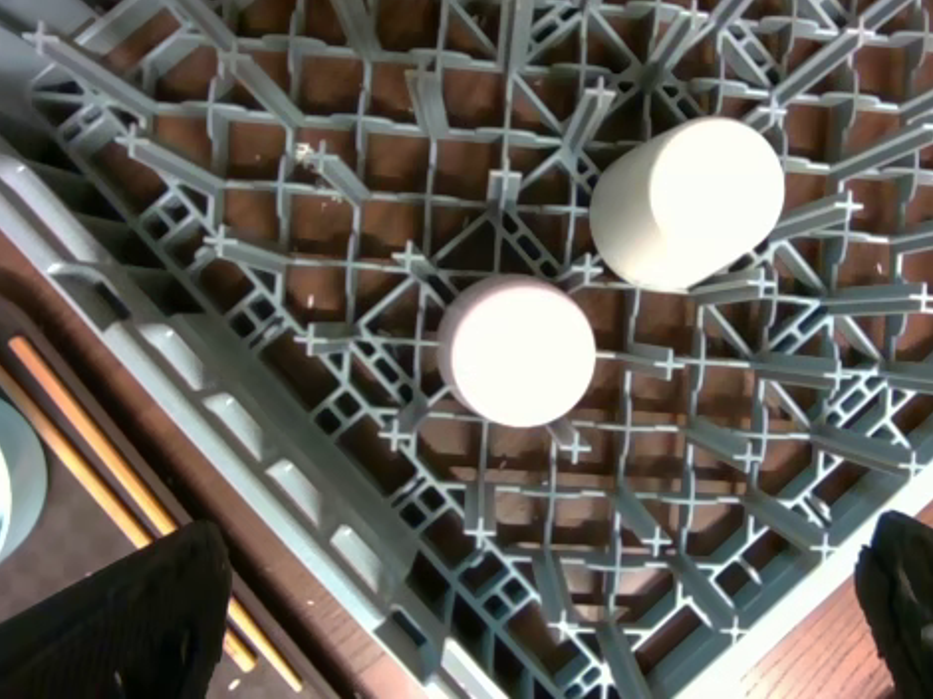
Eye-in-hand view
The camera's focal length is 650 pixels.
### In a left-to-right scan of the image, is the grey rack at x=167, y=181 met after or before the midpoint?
before

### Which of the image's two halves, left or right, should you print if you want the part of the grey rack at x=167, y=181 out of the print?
right

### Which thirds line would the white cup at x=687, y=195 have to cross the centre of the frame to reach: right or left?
left

